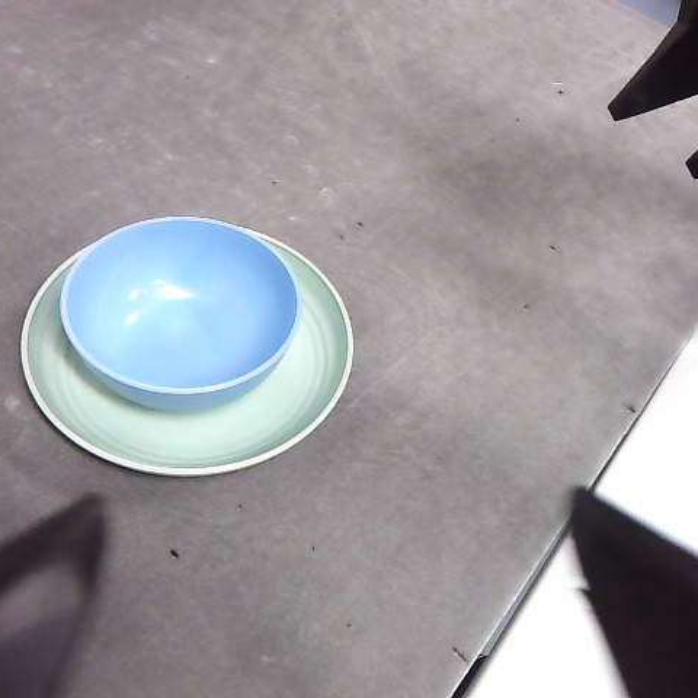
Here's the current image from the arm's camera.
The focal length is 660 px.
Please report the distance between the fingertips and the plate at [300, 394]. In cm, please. 29.5 centimetres
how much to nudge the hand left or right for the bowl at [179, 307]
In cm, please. 10.8 centimetres left
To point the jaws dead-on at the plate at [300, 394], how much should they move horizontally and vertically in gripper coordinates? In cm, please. 2.6 centimetres left, 10.2 centimetres down
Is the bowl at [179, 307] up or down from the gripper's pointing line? down
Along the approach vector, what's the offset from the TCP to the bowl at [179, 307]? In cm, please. 31.9 centimetres
